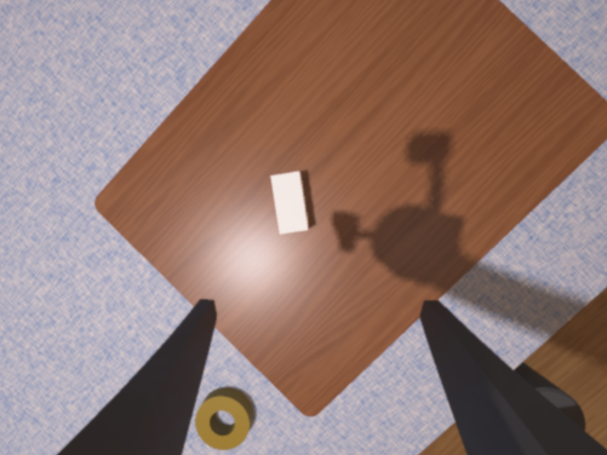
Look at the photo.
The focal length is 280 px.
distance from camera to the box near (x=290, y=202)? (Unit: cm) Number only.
31.9
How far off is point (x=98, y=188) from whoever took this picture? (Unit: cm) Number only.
36.5
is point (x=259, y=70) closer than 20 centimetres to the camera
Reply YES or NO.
NO
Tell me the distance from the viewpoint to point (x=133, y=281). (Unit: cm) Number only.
36.7
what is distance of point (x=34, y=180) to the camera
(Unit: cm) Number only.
37.0
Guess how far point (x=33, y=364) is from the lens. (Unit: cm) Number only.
38.1
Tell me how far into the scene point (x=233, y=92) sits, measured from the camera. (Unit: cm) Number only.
34.9
